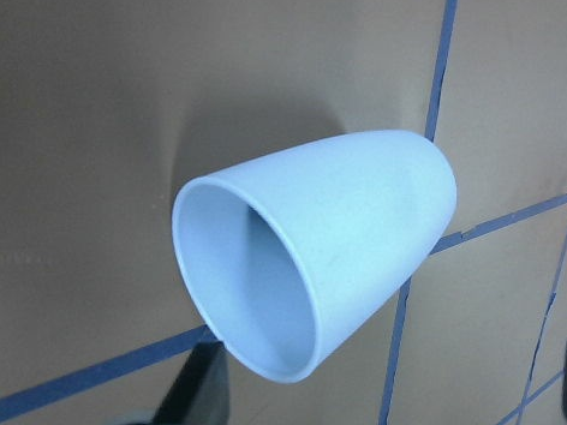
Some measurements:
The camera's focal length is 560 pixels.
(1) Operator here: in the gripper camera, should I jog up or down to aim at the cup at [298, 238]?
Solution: Up.
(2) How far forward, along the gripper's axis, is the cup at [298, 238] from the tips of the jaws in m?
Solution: ~0.013 metres.
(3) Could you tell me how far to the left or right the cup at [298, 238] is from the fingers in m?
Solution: Left 0.028 metres.
